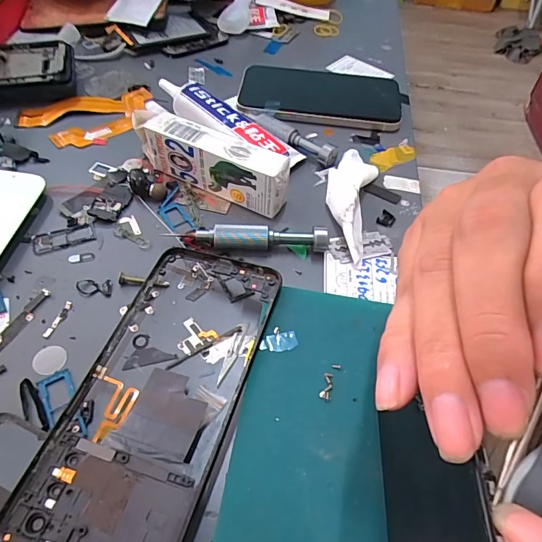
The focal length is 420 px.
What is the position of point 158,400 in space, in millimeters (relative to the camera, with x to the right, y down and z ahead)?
(-55, 63, 205)

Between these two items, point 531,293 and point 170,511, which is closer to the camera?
point 531,293

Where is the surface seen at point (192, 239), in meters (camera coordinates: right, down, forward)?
(-0.051, -0.021, 0.273)

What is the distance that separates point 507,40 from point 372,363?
2.548m

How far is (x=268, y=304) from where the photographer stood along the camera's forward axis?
230 millimetres

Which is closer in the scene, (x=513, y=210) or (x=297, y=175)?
(x=513, y=210)

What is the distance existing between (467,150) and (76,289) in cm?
163.2

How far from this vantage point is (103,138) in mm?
342

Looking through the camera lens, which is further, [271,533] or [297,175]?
[297,175]

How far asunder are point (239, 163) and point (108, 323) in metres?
0.128

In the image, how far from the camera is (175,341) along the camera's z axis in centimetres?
23.4

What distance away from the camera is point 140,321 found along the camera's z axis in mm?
241

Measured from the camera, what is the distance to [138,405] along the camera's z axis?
0.205 meters

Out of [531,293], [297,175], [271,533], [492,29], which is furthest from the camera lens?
[492,29]

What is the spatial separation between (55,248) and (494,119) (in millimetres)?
1849

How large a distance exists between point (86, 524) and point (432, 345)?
0.503 feet

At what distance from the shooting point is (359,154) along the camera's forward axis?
342 millimetres

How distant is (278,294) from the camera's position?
0.768ft

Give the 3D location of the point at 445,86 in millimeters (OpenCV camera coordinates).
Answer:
(783, -828, 1890)

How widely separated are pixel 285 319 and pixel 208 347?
0.046 m

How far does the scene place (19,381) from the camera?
0.213 m

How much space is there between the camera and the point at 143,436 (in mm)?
194

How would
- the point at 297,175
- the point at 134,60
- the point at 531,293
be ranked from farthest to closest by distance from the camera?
the point at 134,60 → the point at 297,175 → the point at 531,293
